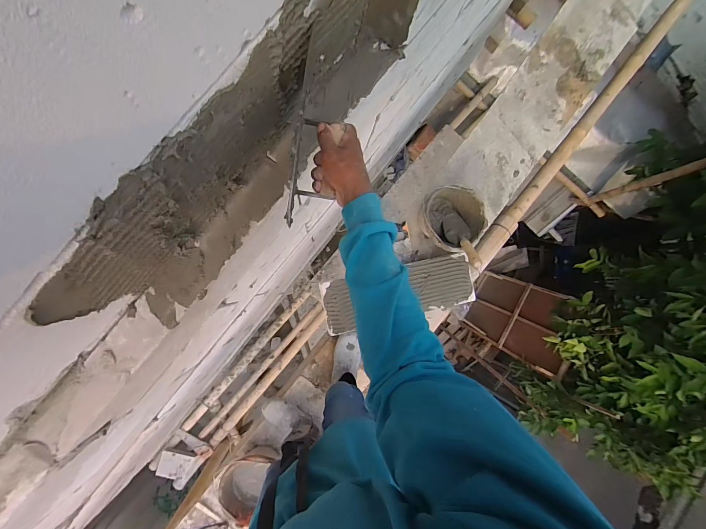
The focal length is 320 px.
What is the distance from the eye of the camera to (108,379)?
50.9cm

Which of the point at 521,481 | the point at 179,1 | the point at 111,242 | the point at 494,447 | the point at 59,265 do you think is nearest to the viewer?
the point at 521,481

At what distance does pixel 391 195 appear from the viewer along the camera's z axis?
9.388 ft

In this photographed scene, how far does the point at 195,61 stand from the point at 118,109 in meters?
0.088

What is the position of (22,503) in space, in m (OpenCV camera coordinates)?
(-0.529, 0.383, 0.493)

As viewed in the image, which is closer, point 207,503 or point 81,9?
point 81,9

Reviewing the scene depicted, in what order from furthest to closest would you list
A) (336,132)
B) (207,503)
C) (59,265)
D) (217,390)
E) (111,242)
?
(217,390) > (207,503) > (336,132) > (111,242) > (59,265)

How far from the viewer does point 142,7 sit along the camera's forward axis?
23.2 centimetres

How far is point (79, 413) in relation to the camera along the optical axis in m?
0.502

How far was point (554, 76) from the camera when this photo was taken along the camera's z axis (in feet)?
4.136

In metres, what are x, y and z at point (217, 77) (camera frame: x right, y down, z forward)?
(-0.146, -0.201, 0.343)

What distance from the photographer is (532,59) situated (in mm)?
1243

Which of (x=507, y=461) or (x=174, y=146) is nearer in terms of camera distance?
(x=507, y=461)

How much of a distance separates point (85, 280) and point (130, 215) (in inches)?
3.83

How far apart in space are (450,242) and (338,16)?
88.3cm

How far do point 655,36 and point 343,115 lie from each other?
1668 millimetres

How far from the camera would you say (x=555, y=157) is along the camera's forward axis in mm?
1381

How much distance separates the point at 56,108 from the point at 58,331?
0.320 meters

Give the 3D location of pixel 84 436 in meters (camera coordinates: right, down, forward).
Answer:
(-0.448, 0.286, 0.517)

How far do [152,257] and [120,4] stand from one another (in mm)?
338

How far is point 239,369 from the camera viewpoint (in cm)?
266.4

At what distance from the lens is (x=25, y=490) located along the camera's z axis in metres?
0.482

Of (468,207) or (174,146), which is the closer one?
(174,146)
